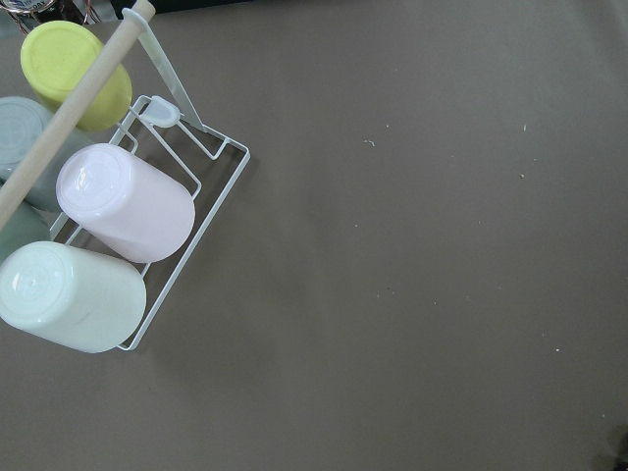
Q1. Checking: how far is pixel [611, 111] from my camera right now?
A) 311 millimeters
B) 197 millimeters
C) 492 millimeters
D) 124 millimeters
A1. C

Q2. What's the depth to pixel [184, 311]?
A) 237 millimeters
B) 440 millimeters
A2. B

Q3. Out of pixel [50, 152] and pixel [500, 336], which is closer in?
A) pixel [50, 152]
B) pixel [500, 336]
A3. A

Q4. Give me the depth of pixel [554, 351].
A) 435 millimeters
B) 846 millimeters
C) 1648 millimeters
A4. A

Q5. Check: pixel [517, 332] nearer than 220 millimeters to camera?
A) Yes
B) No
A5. B

